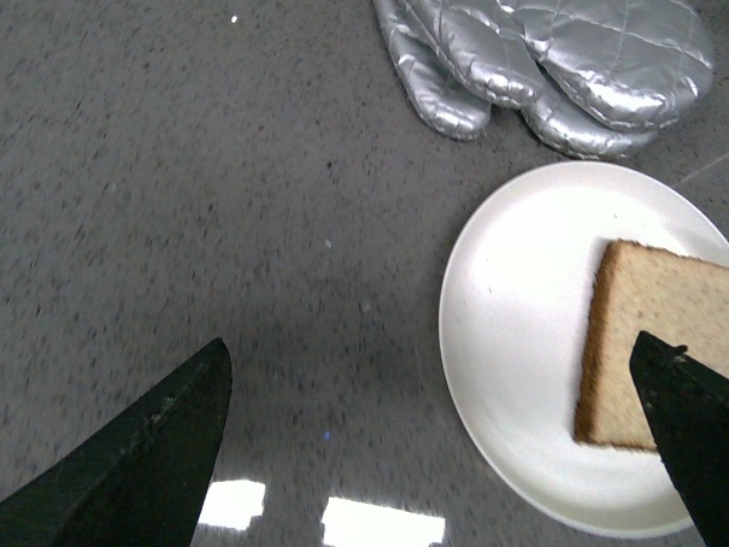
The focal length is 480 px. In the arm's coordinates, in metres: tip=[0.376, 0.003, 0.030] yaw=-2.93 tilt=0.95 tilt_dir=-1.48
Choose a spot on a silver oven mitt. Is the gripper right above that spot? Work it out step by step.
Silver oven mitt: at (617, 41)
Where the gripper would land: (348, 417)
Offset right in the image: about 0.128 m
Offset up in the image: about 0.190 m
Image right, in the arm's axes = (cos(yaw), sin(yaw)) = (cos(-2.93), sin(-2.93)) = (-0.978, -0.210)
Image up, in the arm's axes = (-sin(yaw), cos(yaw)) = (0.210, -0.978)
Move = offset right * image right + offset up * image up = 0.128 * (-0.978, -0.210) + 0.190 * (0.210, -0.978) = (-0.085, -0.213) m
New position = tip + move = (0.376, 0.003) + (-0.085, -0.213) = (0.291, -0.210) m
Length of the move = sqrt((-0.085)^2 + (-0.213)^2) = 0.229 m
Lined up (within 0.02 m)? 0.229 >= 0.02, so no
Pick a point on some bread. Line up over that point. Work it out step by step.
Bread: at (706, 306)
Where the gripper would land: (348, 417)
Offset right in the image: about 0.181 m
Offset up in the image: about 0.058 m
Image right, in the arm's axes = (cos(yaw), sin(yaw)) = (cos(-2.93), sin(-2.93)) = (-0.978, -0.210)
Image up, in the arm's axes = (-sin(yaw), cos(yaw)) = (0.210, -0.978)
Move = offset right * image right + offset up * image up = 0.181 * (-0.978, -0.210) + 0.058 * (0.210, -0.978) = (-0.165, -0.095) m
New position = tip + move = (0.376, 0.003) + (-0.165, -0.095) = (0.211, -0.092) m
Length of the move = sqrt((-0.165)^2 + (-0.095)^2) = 0.190 m
Already lined up (within 0.02 m)? 0.190 >= 0.02, so no
